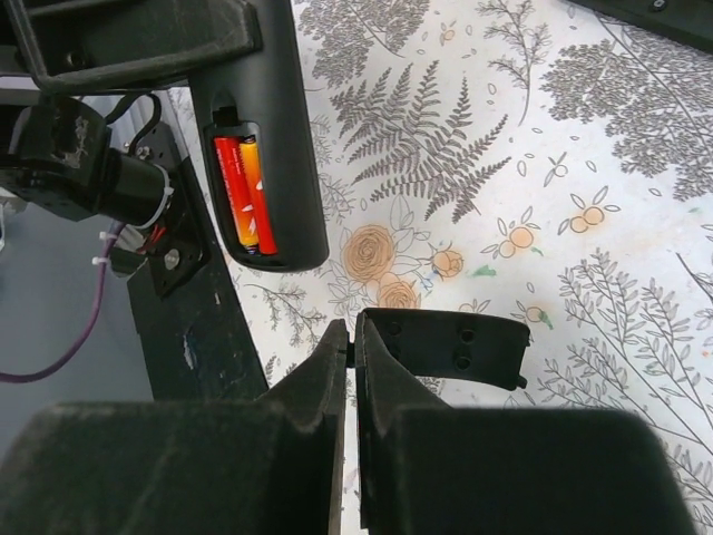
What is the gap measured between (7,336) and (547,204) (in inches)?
26.51

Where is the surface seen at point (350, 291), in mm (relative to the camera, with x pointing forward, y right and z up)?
(293, -4, -13)

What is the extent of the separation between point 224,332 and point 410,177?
0.624 feet

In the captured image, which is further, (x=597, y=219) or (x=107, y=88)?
(x=597, y=219)

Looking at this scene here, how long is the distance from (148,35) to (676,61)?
0.243 metres

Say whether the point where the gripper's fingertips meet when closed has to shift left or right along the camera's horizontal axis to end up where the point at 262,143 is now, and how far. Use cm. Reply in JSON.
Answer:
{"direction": "left", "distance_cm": 3.2}

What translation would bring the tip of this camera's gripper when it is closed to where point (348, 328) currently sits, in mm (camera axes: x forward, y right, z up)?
(137, -4, -17)

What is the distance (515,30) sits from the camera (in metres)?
0.270

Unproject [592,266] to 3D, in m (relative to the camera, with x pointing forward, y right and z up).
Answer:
(0.218, 0.118, 0.003)

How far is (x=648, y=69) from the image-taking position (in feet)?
0.733

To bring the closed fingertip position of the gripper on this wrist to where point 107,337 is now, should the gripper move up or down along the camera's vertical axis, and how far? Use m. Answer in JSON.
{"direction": "down", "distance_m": 0.047}

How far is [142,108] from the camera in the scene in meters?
0.507

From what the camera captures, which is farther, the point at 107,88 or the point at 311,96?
the point at 311,96

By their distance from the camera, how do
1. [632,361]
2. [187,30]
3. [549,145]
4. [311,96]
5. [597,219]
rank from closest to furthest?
1. [187,30]
2. [632,361]
3. [597,219]
4. [549,145]
5. [311,96]

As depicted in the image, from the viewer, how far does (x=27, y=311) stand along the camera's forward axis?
1.835ft

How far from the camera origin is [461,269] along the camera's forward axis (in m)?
0.254

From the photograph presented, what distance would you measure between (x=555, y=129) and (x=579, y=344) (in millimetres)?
119

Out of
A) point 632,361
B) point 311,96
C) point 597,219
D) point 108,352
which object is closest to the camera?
point 632,361

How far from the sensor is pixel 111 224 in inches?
18.76

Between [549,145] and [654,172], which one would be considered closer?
[654,172]

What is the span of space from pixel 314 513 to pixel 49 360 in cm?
56.1

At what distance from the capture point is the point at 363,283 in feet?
0.945

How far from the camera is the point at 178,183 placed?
16.60 inches

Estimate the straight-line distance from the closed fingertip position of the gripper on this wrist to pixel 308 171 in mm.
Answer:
60

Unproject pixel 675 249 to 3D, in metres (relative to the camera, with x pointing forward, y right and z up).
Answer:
(0.200, 0.147, 0.011)

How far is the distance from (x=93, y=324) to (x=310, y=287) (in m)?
0.293

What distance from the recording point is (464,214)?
0.261 metres
